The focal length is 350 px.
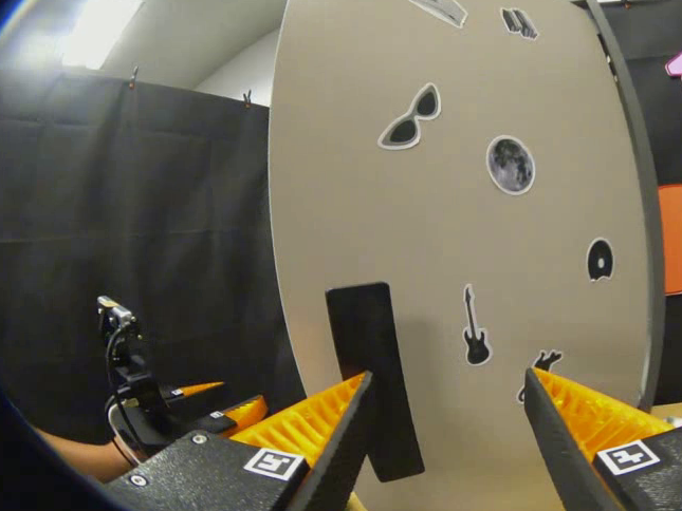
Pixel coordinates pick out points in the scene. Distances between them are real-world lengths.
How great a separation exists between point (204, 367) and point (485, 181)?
1.105 m

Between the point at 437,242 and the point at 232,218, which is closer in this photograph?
the point at 437,242

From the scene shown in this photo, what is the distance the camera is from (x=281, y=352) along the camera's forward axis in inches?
46.56

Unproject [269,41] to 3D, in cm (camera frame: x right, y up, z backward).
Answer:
(-69.0, 175.1, -206.9)

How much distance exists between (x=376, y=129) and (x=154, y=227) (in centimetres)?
94.3

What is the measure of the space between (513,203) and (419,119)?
0.092 m

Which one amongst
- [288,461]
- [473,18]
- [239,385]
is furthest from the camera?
[239,385]

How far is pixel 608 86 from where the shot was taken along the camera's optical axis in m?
0.231

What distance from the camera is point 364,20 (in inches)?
6.89

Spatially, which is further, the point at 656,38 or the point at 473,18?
the point at 656,38

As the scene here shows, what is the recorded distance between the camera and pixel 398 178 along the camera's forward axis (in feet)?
0.609

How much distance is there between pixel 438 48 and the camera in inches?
7.41

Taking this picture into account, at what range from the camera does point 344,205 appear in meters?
0.178

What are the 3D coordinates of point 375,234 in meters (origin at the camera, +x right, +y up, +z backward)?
(0.019, 0.013, -0.184)

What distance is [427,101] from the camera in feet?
0.618

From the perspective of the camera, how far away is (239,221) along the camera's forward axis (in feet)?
3.658

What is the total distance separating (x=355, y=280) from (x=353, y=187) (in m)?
0.056
